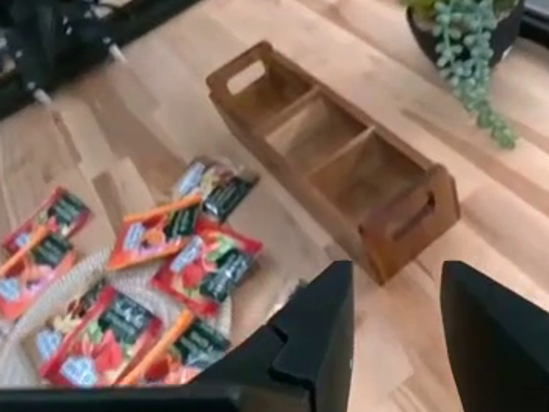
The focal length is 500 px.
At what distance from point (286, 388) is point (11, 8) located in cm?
55.5

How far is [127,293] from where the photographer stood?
0.41 m

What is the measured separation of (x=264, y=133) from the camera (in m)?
0.42

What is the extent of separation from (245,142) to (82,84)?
1.062 ft

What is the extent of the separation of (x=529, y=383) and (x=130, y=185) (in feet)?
1.60

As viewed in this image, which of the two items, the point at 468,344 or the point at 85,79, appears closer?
the point at 468,344

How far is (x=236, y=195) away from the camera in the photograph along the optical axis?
0.45 m

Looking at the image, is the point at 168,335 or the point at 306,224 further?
the point at 306,224

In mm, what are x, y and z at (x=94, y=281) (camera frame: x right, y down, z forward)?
(-143, 61, 436)

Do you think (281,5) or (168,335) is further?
(281,5)

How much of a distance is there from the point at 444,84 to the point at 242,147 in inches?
7.83

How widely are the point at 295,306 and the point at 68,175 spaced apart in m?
0.53

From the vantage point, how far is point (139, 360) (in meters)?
0.37

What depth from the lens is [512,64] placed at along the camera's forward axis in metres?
0.42

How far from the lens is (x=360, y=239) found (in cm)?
30.9

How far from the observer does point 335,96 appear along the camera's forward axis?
40.2 cm

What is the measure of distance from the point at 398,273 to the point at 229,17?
0.45 m

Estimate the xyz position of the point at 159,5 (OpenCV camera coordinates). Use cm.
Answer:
(-15.5, -27.7, 71.4)

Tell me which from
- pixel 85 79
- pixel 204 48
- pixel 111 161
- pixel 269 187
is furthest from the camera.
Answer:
pixel 85 79

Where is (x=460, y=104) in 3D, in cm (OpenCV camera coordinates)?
(16.2, -8.9, 41.4)

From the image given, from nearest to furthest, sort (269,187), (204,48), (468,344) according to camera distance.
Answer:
1. (468,344)
2. (269,187)
3. (204,48)

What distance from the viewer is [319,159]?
1.408 feet

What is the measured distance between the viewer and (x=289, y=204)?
0.42m
